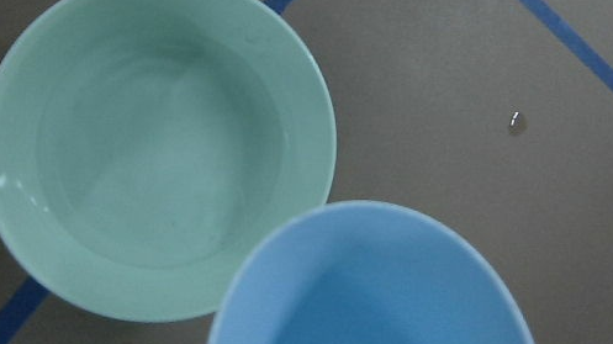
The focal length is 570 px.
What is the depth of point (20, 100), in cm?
19.9
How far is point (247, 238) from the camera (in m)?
0.23
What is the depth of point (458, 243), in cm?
14.5
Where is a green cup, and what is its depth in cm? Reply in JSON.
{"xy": [157, 120], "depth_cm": 23.7}
